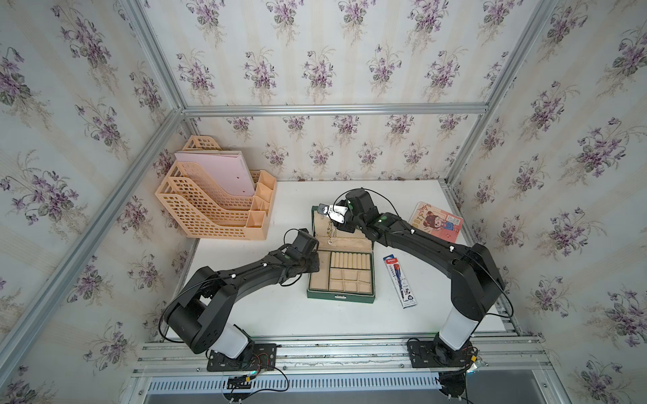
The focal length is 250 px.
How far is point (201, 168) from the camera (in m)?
0.931
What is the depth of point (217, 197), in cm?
106.2
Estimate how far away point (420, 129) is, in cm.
107.9
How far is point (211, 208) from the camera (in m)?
0.989
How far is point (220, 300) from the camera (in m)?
0.440
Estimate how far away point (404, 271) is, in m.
0.920
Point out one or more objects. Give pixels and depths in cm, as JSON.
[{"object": "boxed pen pack", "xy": [407, 299], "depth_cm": 85.0}, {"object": "peach plastic file organizer", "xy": [190, 197], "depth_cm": 95.3}, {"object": "pink folder in organizer", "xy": [232, 176], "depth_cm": 97.0}]
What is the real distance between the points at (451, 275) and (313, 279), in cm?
50.3
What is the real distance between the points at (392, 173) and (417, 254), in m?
0.655
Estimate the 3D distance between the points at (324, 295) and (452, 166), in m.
0.886
